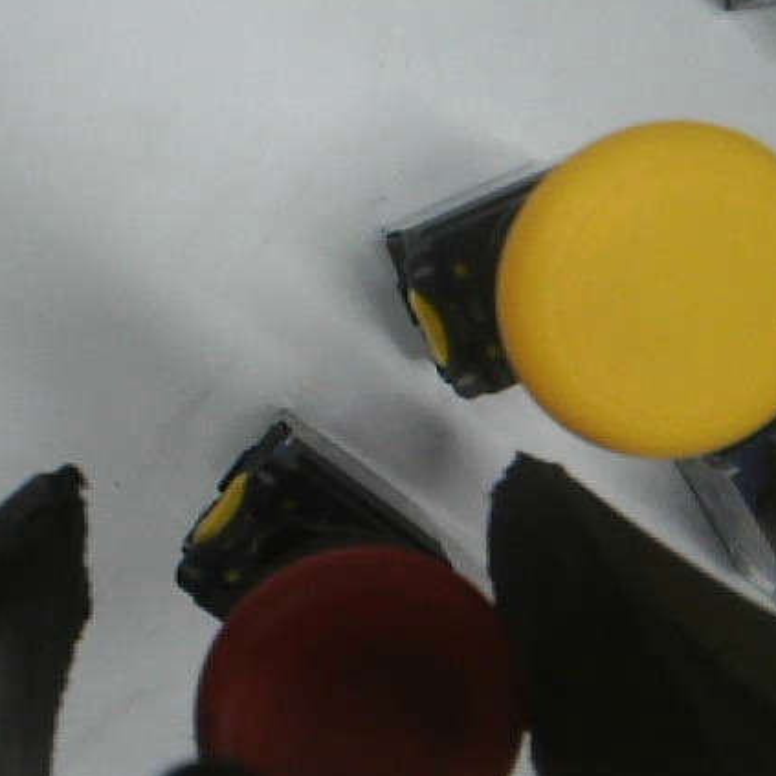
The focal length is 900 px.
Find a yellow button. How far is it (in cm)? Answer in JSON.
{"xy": [668, 274], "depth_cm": 9.9}
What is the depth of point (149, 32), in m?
0.17
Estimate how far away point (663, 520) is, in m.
0.18
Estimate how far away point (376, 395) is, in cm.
17.5
